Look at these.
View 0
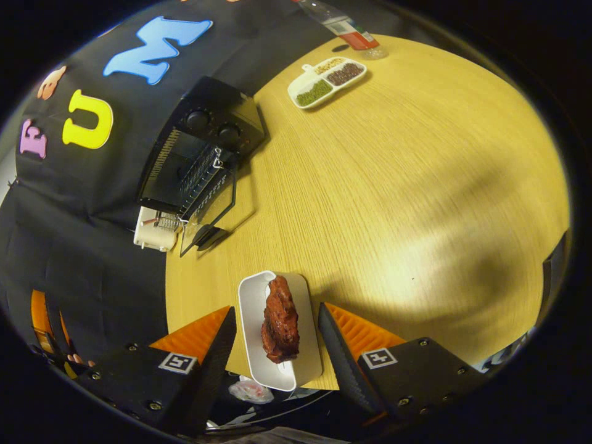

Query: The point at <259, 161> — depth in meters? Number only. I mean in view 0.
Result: 0.356
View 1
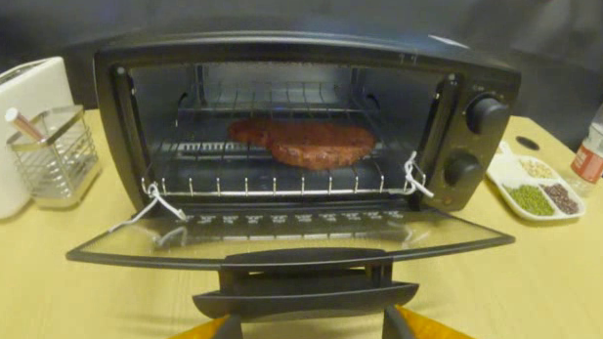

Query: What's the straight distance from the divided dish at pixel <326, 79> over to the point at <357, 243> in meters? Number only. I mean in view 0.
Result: 0.311
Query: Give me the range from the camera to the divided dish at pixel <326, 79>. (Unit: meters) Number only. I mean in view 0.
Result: 0.258
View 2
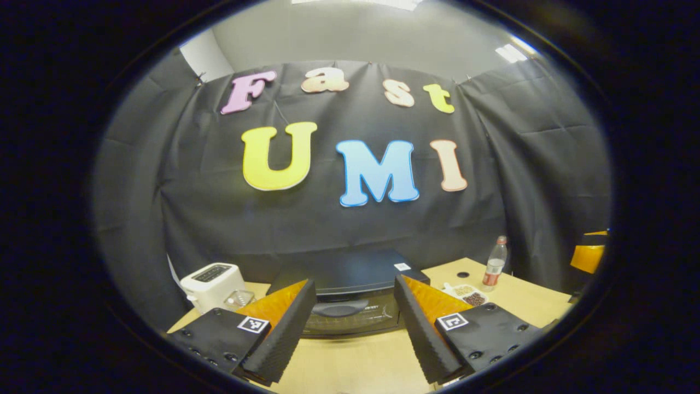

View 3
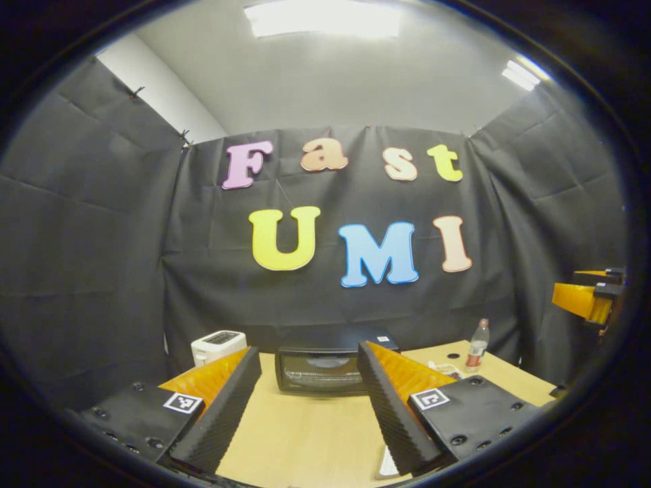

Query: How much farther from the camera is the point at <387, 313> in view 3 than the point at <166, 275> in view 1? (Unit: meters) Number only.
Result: 0.695
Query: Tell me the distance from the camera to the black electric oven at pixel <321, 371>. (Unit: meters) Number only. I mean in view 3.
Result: 0.552
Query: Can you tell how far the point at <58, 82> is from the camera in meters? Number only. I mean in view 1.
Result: 0.360
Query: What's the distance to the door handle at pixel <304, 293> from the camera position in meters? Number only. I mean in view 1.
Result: 0.141
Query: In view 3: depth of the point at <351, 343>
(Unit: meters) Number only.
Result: 0.592
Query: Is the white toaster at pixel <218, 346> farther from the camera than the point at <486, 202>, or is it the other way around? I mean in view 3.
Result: point at <486, 202>
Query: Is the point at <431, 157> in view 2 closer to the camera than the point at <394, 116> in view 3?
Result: yes
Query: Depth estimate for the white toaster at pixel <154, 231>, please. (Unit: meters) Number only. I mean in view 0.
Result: 0.572
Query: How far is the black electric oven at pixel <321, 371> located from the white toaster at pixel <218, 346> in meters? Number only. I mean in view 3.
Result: 0.355
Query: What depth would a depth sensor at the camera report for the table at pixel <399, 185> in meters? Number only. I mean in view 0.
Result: 0.167
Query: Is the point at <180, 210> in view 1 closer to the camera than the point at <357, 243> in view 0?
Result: no
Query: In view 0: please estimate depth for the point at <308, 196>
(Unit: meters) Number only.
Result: 0.250
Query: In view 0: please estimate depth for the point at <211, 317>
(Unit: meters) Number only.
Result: 0.109
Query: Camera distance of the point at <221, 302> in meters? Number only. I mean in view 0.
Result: 0.337
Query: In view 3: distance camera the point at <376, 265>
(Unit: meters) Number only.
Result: 1.011
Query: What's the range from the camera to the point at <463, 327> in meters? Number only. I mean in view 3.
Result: 0.886
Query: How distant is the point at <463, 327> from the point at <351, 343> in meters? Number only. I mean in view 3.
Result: 0.723
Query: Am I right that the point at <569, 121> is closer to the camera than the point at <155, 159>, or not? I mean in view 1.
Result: no
